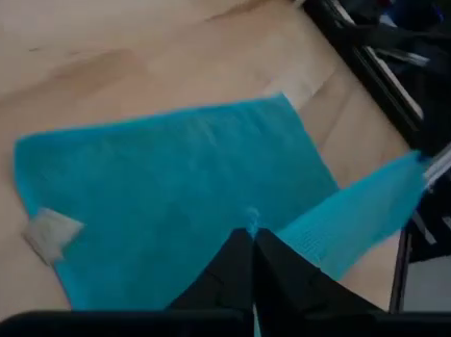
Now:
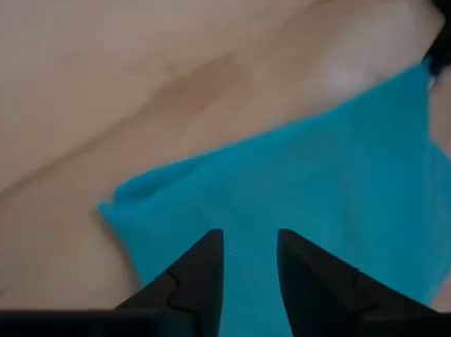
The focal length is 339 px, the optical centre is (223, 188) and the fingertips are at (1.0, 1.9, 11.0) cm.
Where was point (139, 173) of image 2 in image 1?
[38, 133]
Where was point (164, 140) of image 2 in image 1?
[62, 109]
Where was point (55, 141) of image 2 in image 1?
out of view
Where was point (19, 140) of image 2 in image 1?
out of view
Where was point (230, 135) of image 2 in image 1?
[125, 112]
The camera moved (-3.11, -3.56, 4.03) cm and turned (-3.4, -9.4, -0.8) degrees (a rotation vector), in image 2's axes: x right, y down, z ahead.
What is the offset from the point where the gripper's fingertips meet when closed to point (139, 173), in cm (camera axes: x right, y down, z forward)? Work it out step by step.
Match in image 1: (38, 133)
Lens distortion: small
Without the rotation = (38, 133) rotated by (3.4, 9.4, 0.8) degrees = (104, 115)
Shift in y = 115 − 173 = -58 px
Pixels from centre = 115 − 188 = -73 px
Depth = (focal length × move down − pixels from centre × move ahead) ÷ shift = (339 × (-3.56) − (-73) × 4.03) ÷ (-58) = (-1206.84 − (-294.19)) ÷ (-58) = -912.65 ÷ (-58) = 15.7 cm
Right of the camera = (x − centre x) × depth ÷ focal length = (139 − 223) × 15.7 ÷ 339 = -3.9 cm
Down from the camera = (y − centre y) × depth ÷ focal length = (173 − 188) × 15.7 ÷ 339 = -0.7 cm
Offset = (right, down, depth) − fingertips = (-3.9, -0.7, 15.7) − (1.0, 1.9, 11.0) = (-4.9, -2.6, 4.7) cm
Between the fingers? no
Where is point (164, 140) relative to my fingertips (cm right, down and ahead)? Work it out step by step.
Match in image 1: (62, 109)
Lens distortion: small
Without the rotation = (62, 109) rotated by (3.4, 9.4, 0.8) degrees = (125, 91)
Shift in y = 91 − 140 = -49 px
Pixels from centre = 91 − 188 = -97 px
Depth = (focal length × move down − pixels from centre × move ahead) ÷ shift = (339 × (-3.56) − (-97) × 4.03) ÷ (-49) = (-1206.84 − (-390.91)) ÷ (-49) = -815.93 ÷ (-49) = 16.7 cm
Right of the camera = (x − centre x) × depth ÷ focal length = (164 − 223) × 16.7 ÷ 339 = -2.9 cm
Down from the camera = (y − centre y) × depth ÷ focal length = (140 − 188) × 16.7 ÷ 339 = -2.4 cm
Offset = (right, down, depth) − fingertips = (-2.9, -2.4, 16.7) − (1.0, 1.9, 11.0) = (-3.9, -4.3, 5.7) cm
Between the fingers? no
